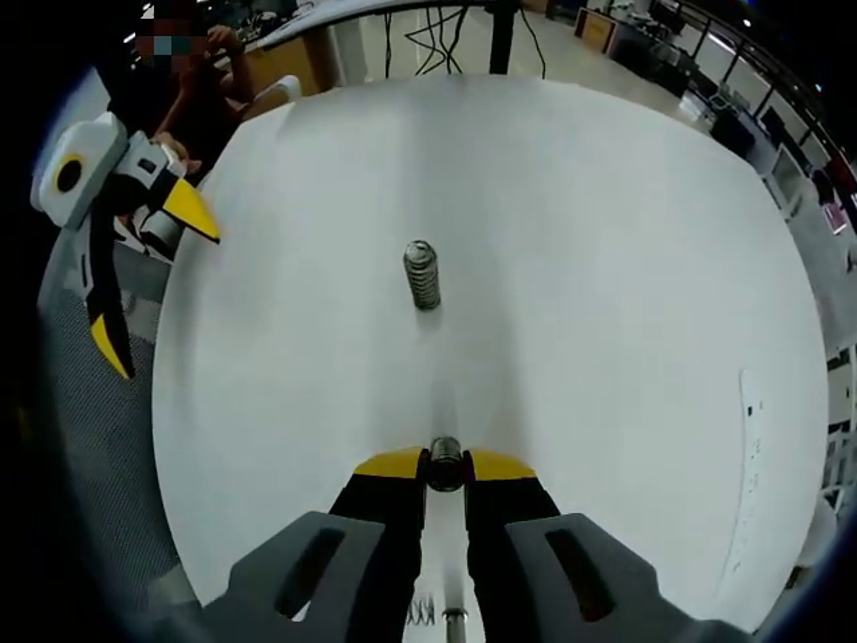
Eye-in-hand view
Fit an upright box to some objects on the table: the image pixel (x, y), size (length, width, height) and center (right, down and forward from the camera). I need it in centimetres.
- metal spring: [419, 259], [1.6, 1.2, 5.8], [-0.2, -2.0, 15.0] cm

